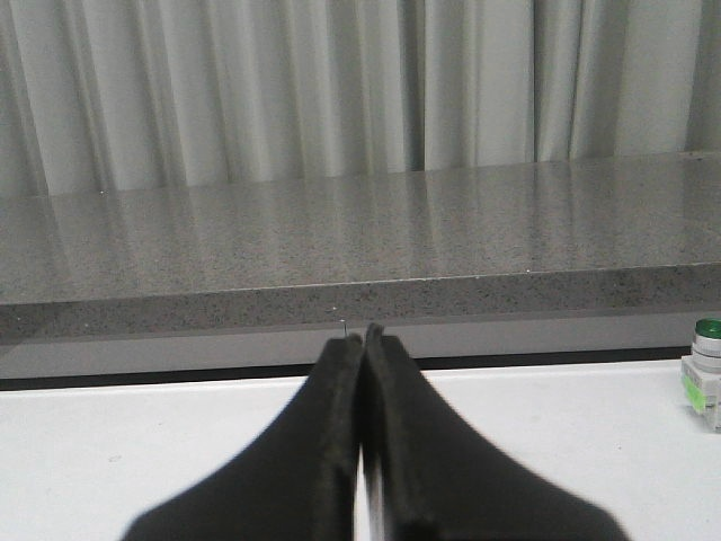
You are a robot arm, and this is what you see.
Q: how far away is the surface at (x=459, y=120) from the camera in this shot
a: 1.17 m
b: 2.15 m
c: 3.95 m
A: a
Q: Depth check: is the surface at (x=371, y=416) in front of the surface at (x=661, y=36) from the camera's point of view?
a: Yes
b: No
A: a
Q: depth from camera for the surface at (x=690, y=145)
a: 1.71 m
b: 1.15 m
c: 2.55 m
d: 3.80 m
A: b
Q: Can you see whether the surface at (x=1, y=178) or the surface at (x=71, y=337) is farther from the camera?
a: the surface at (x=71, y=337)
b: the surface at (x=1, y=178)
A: b
